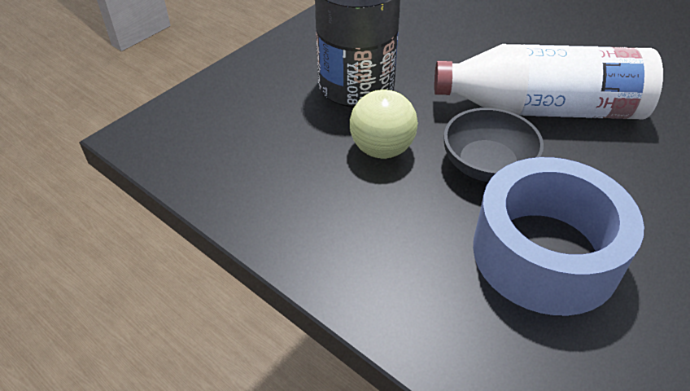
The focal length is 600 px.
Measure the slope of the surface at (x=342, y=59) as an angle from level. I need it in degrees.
90

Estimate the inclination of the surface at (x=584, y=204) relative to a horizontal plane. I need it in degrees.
90

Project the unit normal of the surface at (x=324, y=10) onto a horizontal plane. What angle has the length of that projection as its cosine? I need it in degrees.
0

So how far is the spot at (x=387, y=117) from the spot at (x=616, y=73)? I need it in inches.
7.9

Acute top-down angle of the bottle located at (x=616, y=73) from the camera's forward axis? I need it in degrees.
87

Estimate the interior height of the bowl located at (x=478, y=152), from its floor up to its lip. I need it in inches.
0.9

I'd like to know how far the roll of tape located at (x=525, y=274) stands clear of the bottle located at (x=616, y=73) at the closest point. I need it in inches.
3.5

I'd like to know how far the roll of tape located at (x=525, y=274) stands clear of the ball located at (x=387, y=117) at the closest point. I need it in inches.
3.2

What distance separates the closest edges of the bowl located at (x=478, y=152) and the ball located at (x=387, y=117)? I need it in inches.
0.9

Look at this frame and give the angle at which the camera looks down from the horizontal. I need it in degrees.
47

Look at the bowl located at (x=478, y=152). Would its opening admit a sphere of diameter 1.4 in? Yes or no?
Yes.

